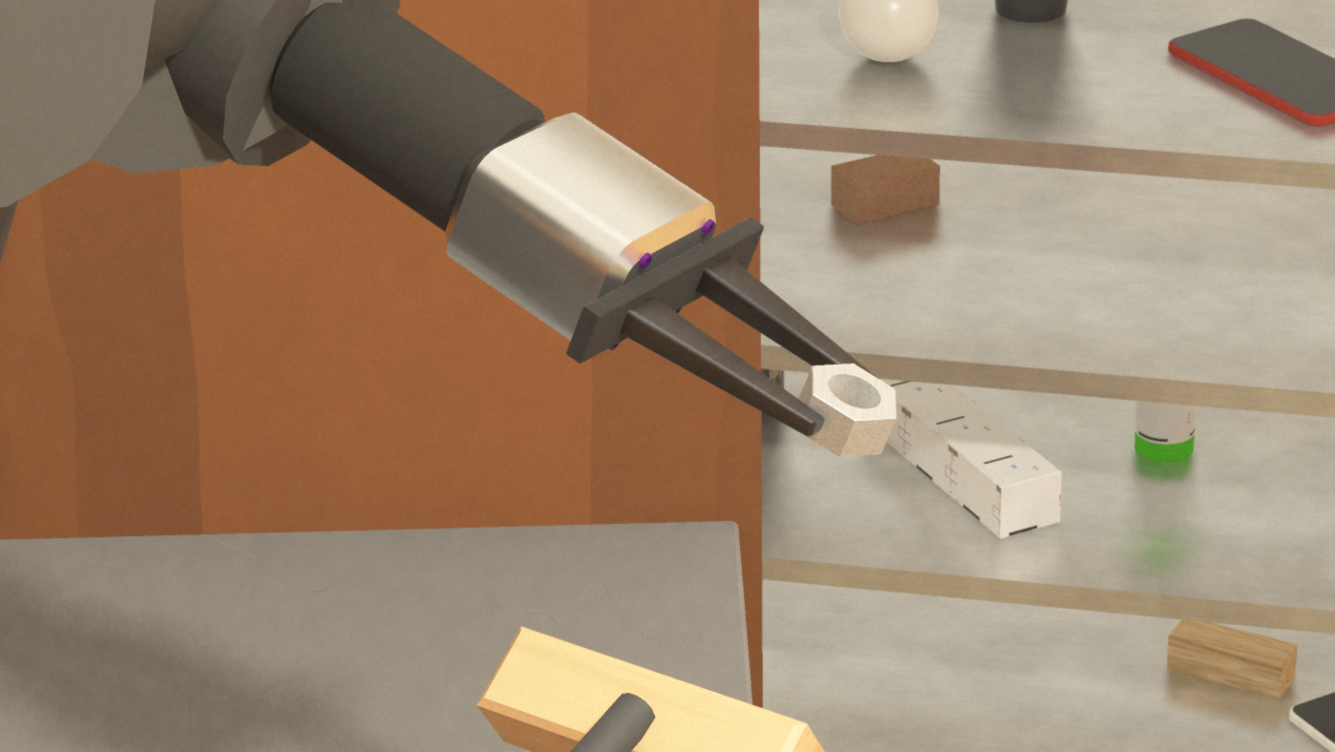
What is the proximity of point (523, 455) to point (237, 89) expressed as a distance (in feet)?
1.663

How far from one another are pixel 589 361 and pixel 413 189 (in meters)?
0.479

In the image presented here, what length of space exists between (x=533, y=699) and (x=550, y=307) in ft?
0.547

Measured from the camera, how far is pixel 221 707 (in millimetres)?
1656

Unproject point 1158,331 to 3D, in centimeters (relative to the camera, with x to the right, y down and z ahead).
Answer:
(33.1, -3.0, 287.3)

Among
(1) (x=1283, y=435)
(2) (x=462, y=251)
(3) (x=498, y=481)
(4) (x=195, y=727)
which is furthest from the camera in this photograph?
(1) (x=1283, y=435)

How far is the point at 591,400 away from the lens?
5.749ft

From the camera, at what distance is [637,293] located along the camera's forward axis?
1233 millimetres

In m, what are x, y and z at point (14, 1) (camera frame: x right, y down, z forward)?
(-0.164, -0.094, 1.066)

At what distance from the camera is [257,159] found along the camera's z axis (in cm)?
131.3

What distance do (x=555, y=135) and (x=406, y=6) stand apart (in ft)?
1.358

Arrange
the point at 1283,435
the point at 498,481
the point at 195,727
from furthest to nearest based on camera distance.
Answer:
the point at 1283,435 > the point at 498,481 > the point at 195,727

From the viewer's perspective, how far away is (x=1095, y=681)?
3.101 m

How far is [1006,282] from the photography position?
2.942 metres

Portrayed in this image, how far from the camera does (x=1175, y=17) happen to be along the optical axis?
2.932m

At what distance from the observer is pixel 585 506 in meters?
1.775

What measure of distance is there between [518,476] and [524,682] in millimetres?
649

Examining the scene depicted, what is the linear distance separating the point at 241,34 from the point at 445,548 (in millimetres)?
529

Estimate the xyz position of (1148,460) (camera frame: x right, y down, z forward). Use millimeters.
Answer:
(346, 61, 3055)

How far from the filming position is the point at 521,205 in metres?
1.242

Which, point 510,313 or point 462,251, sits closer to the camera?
point 462,251

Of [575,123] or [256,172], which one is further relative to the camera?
[256,172]
